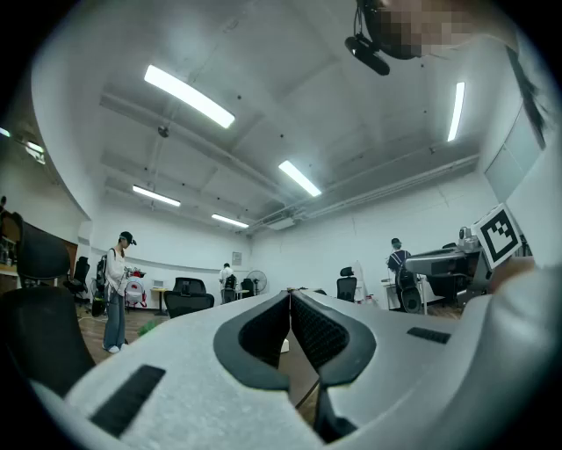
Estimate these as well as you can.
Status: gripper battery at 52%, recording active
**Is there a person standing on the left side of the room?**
Yes, there is.

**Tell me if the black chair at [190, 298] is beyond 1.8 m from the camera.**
No.

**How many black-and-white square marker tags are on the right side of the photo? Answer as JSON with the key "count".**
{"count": 1}

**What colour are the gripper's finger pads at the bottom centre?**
Black

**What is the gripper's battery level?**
52%

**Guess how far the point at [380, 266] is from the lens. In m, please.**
About 2.7 m.

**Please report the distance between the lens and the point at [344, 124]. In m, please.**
About 2.1 m.

